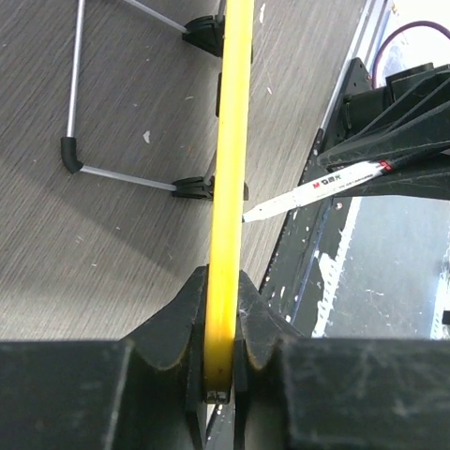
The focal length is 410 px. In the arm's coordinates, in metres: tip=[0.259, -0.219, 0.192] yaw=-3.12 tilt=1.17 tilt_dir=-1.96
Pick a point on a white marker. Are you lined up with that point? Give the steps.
White marker: at (352, 175)
Going straight down, the gripper lands at: (44, 278)
Gap right in the picture ≈ 0.087 m
Gap up in the picture ≈ 0.052 m
Picture right, in the arm's axes = (cos(yaw), sin(yaw)) = (cos(-3.12), sin(-3.12)) = (-1.000, -0.022)
Picture up, in the arm's axes = (-sin(yaw), cos(yaw)) = (0.022, -1.000)
Move = gap right × picture right + gap up × picture up = 0.087 × (-1.000, -0.022) + 0.052 × (0.022, -1.000) = (-0.086, -0.054) m
New position = tip + move = (0.259, -0.219) + (-0.086, -0.054) = (0.173, -0.273) m
Length of the move = √((-0.086)² + (-0.054)²) = 0.102 m
Lined up (within 0.02 m)? 0.102 ≥ 0.02, so no
